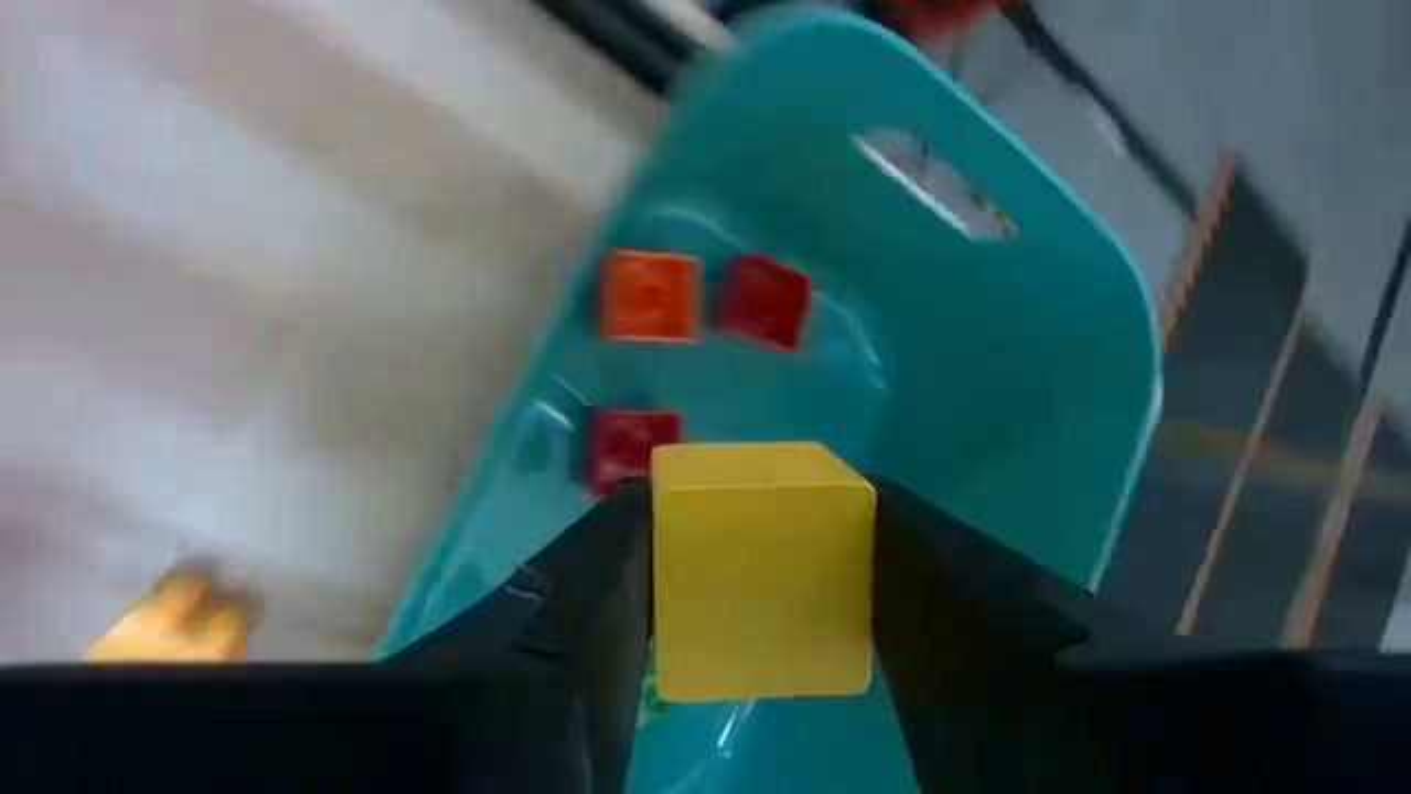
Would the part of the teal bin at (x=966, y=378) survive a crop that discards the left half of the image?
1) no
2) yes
2) yes
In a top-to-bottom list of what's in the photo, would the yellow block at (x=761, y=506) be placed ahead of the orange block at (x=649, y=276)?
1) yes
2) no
2) no
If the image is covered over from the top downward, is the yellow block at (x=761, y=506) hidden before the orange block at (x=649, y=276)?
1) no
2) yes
1) no
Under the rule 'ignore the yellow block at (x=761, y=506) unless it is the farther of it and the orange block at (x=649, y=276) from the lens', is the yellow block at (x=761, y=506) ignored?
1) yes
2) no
1) yes
